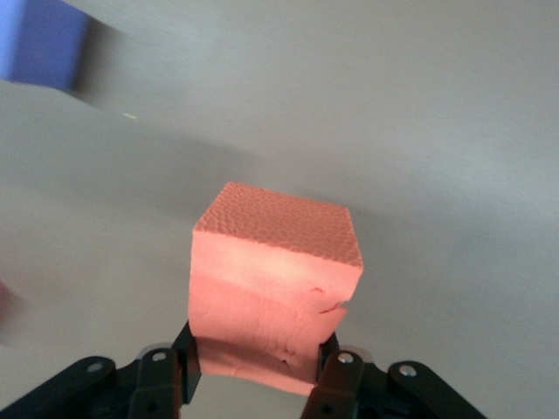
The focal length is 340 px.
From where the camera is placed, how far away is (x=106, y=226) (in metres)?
0.290

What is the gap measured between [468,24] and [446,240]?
16.0 centimetres

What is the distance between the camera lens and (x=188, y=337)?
0.131m

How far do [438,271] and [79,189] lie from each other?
1.017 ft

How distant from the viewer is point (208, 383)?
32.9 cm

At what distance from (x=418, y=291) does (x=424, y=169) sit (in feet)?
0.345

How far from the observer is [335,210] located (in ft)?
0.493

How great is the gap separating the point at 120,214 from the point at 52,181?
0.062m

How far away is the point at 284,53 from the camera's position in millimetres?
246

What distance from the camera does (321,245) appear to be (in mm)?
114

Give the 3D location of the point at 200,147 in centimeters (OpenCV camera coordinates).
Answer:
(-6.5, -5.2, 26.7)

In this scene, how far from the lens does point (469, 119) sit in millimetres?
251

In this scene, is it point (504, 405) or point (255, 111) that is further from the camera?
point (504, 405)

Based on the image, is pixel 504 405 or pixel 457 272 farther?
pixel 504 405

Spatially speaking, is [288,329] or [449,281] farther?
[449,281]

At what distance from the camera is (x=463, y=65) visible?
24.2 cm

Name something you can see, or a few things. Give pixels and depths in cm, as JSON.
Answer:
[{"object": "purple-blue cube", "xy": [39, 43], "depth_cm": 21.7}, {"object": "orange block", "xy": [275, 271], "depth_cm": 10.9}]

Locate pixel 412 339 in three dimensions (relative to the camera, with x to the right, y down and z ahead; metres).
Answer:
(0.118, 0.114, 0.304)
